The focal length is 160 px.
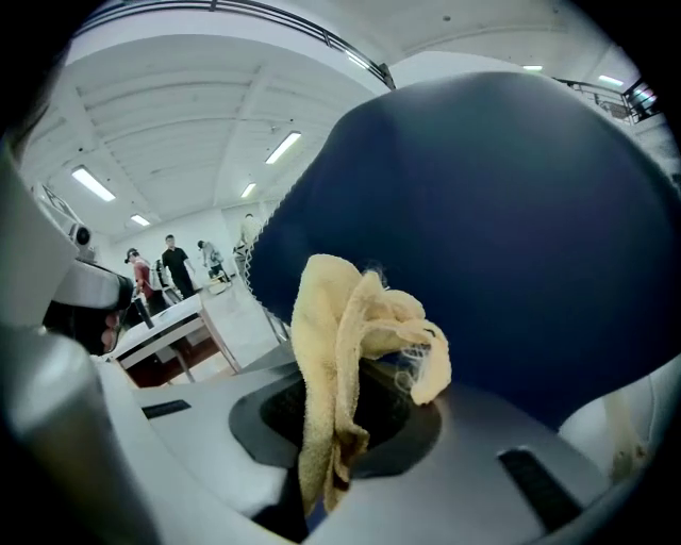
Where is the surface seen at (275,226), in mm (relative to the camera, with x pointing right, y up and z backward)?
(-74, 56, -172)

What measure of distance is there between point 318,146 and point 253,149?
142.2 cm

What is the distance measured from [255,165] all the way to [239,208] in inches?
92.44

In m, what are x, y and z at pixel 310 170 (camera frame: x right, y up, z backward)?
(-0.035, 0.123, -0.167)

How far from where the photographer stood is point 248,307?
259.0 cm

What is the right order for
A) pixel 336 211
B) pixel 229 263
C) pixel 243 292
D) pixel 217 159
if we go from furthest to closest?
1. pixel 229 263
2. pixel 243 292
3. pixel 217 159
4. pixel 336 211

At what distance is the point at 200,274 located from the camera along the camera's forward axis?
413.1cm

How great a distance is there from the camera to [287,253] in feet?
0.581

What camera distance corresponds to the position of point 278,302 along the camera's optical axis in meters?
0.195

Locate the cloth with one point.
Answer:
(347, 351)

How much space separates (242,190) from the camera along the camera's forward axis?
13.783 feet

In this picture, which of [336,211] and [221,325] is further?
[221,325]

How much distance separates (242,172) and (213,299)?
3.236 metres

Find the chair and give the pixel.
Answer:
(510, 233)

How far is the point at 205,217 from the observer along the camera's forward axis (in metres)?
4.158

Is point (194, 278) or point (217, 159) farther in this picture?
point (194, 278)

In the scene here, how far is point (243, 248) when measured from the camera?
312.9 centimetres

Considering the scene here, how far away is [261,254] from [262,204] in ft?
21.224

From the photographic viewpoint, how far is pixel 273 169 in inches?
143.59
